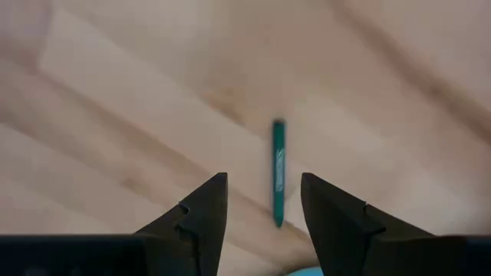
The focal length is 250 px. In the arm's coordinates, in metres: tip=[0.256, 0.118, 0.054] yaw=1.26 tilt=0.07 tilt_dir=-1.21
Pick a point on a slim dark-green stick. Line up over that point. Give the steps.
Slim dark-green stick: pixel (278, 172)
Spot straight below the gripper: (265, 130)
Offset right in the picture ≈ 0.010 m
Offset up in the picture ≈ -0.031 m
Picture right, in the arm's axes = (cos(yaw), sin(yaw)) = (cos(1.26), sin(1.26)) = (0.306, 0.952)
Picture up, in the arm's axes = (-sin(yaw), cos(yaw)) = (-0.952, 0.306)
Move = offset right × picture right + offset up × picture up = 0.010 × (0.306, 0.952) + (-0.031) × (-0.952, 0.306) = (0.033, 0.000) m
Target = tip + move = (0.256, 0.118) + (0.033, 0.000) = (0.289, 0.118) m
Distance to move = √(0.033² + 0.000²) = 0.033 m
Lined up to begin with (within 0.02 m)? 0.033 ≥ 0.02, so no
